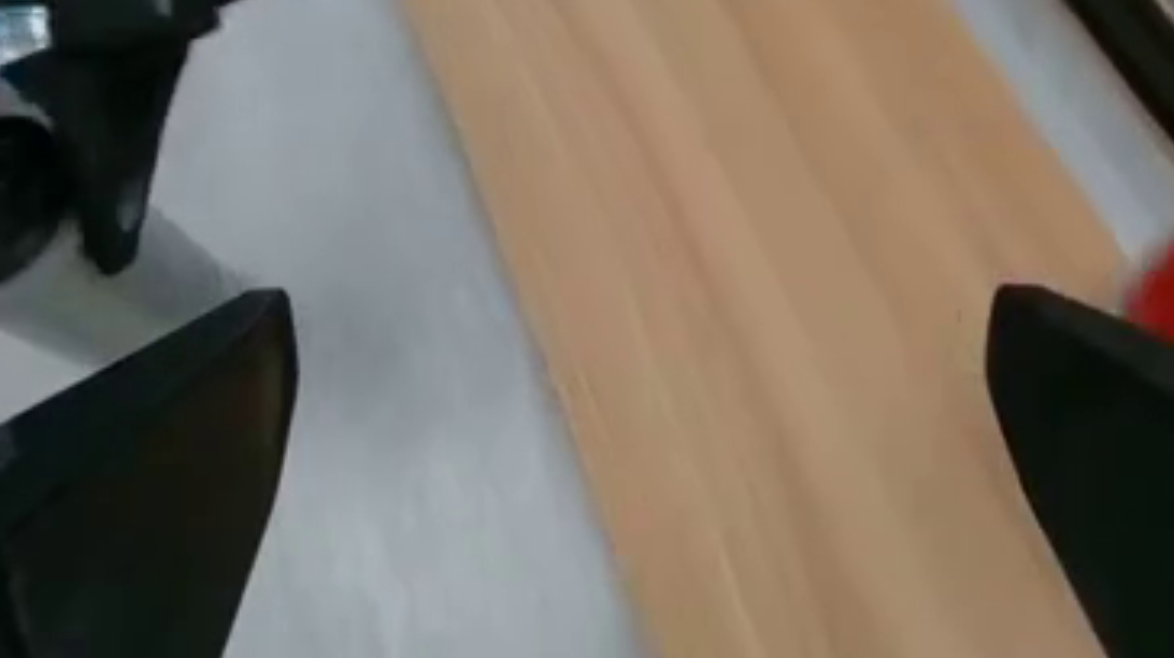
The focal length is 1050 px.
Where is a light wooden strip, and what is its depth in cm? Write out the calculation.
Position in the image: (775, 182)
Opposite edges: (540, 344), (1045, 150)
Apparent size = √((1045 - 540)² + (344 - 150)²) = 541 px
Actual size ≈ 19.5 cm
Distance = focal length · actual size / apparent size = 1050 · 19.5 / 541 = 37.8 cm
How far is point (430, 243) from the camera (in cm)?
44.4
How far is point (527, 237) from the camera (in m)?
0.390
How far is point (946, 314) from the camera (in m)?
0.357
